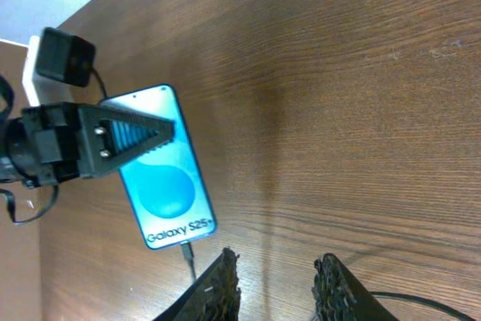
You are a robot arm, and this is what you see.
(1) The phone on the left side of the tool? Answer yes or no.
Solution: Yes.
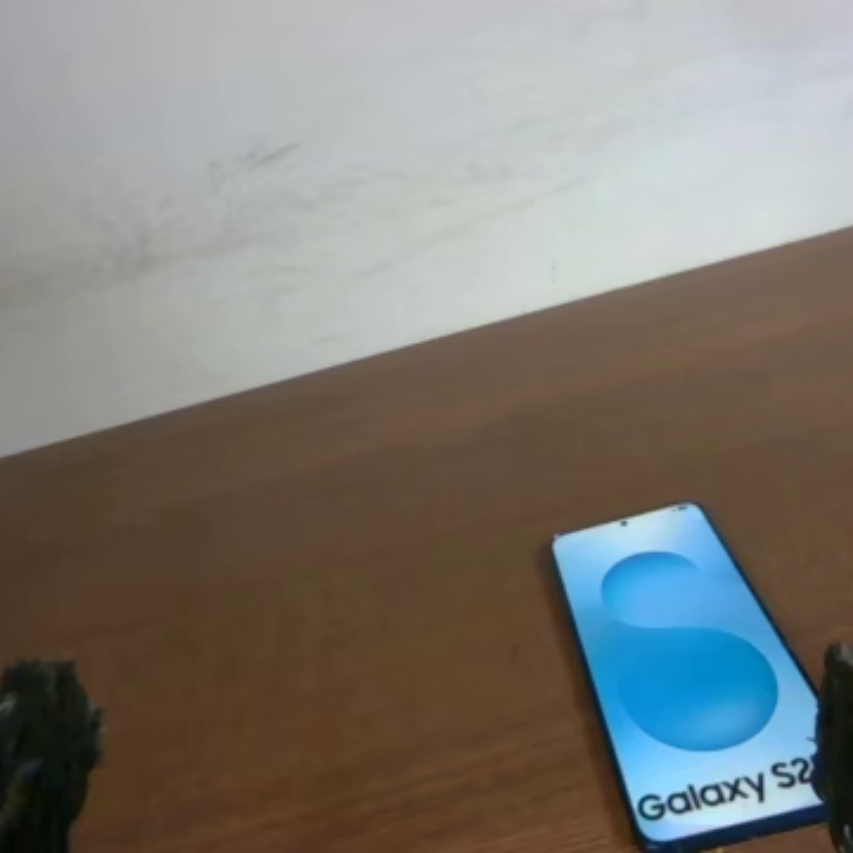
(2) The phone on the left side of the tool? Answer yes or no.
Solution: No.
